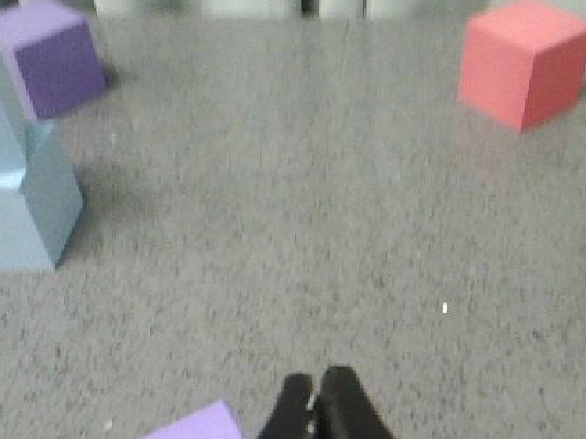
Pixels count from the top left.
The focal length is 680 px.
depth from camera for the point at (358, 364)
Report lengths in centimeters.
33.1

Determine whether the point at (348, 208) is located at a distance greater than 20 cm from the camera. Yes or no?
yes

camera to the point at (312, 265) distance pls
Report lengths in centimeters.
38.6

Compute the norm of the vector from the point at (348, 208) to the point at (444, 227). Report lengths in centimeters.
6.0

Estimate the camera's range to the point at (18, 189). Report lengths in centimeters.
36.0

